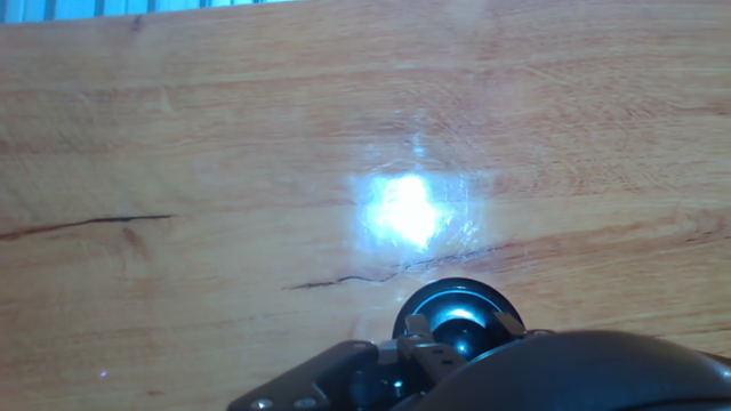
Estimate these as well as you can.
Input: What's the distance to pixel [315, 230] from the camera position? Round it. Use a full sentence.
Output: From the viewpoint of this photo, pixel [315, 230] is 38 centimeters away.
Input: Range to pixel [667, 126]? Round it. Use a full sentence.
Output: The depth at pixel [667, 126] is 37 centimeters.
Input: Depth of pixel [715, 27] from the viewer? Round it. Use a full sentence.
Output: The camera is separated from pixel [715, 27] by 37 centimeters.
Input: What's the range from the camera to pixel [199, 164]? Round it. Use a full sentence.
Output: The image puts pixel [199, 164] at a depth of 40 centimeters.
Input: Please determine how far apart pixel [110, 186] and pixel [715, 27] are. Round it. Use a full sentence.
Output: Pixel [110, 186] and pixel [715, 27] sit about 47 centimeters from each other.
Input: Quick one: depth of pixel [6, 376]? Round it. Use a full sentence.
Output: From the lens, pixel [6, 376] is about 38 centimeters away.
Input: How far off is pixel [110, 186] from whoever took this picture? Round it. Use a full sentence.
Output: Seen from the camera, pixel [110, 186] lies at a depth of 40 centimeters.
